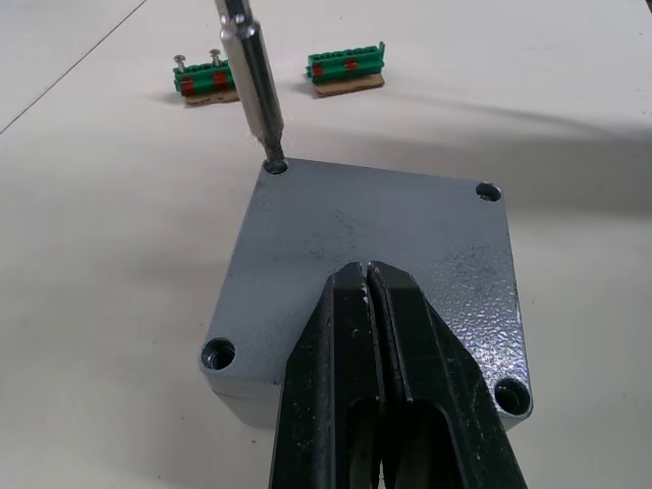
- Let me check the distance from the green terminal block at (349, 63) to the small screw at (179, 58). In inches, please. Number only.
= 3.9
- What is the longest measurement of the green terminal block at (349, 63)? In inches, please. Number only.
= 1.9
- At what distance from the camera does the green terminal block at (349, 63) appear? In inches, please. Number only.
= 9.6
